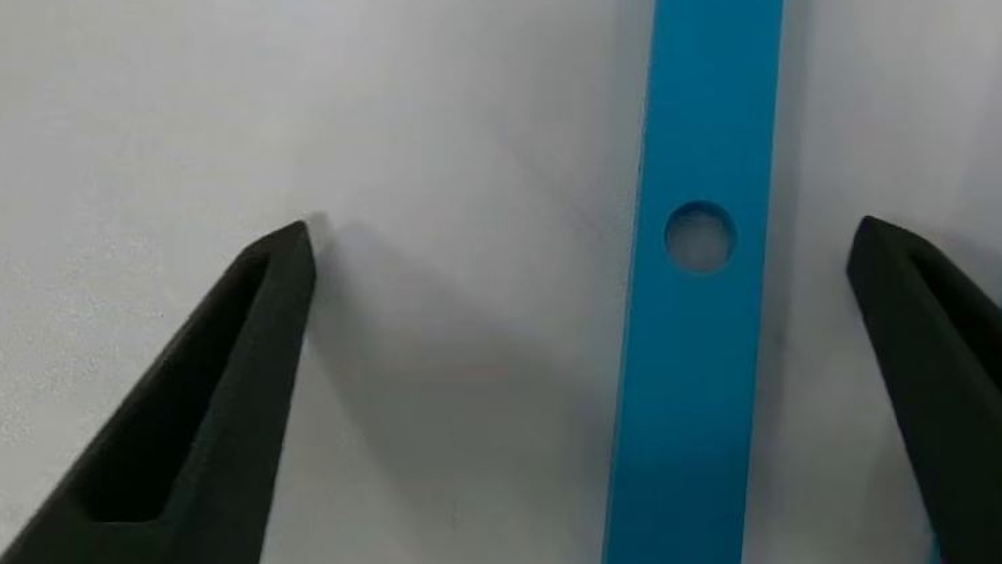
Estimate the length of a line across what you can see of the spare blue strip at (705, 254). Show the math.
True span ≈ 1.8 cm
Edges: (632, 248), (764, 260)
Span in the image = √((764 − 632)² + (260 − 248)²) = 133 px
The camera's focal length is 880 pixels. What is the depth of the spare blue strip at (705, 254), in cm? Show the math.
Distance from the camera = focal length × true span / span in the image = 880 × 1.8 / 133 = 11.9 cm
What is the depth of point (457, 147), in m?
0.130
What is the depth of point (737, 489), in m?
0.117
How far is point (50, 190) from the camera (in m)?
0.130
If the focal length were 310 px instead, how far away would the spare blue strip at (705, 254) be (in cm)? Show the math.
Distance from the camera = focal length × true span / span in the image = 310 × 1.8 / 133 = 4.2 cm
